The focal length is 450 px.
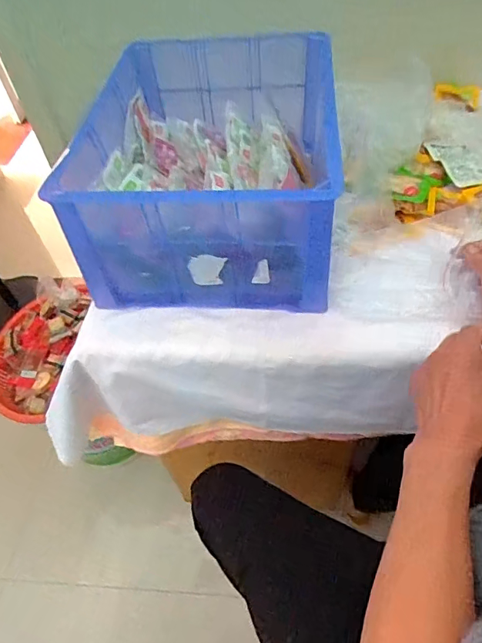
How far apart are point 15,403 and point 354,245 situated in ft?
2.711

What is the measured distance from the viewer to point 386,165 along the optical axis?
0.717m

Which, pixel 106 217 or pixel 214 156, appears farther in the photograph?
pixel 214 156

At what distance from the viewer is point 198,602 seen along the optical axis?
3.565 ft

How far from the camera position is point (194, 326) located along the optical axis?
56.6 cm

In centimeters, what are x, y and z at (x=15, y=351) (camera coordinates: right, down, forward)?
(-53.6, 7.2, 106.3)

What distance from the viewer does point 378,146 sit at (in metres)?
0.700

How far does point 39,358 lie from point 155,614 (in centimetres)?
67.7

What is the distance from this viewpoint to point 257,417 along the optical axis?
2.123 feet

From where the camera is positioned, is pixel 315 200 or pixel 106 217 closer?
pixel 315 200

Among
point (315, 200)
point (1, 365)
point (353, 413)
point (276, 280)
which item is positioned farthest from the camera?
point (1, 365)

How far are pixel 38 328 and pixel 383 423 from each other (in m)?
0.827

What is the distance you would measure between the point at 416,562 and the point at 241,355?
0.305 m

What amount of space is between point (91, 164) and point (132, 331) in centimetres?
21.5

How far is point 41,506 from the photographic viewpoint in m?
1.325

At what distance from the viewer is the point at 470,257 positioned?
1.743 ft

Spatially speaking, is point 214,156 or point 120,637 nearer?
point 214,156

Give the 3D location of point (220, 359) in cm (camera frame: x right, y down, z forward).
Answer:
(-2.5, 4.7, 55.5)

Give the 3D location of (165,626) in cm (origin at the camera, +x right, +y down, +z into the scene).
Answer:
(-18.2, 73.8, 108.5)

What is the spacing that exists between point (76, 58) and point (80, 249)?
604 mm

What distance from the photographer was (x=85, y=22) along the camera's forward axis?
2.951 ft

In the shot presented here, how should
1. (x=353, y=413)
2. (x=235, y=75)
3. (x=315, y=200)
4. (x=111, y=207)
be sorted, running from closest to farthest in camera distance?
(x=315, y=200), (x=111, y=207), (x=353, y=413), (x=235, y=75)

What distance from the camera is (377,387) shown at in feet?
1.874
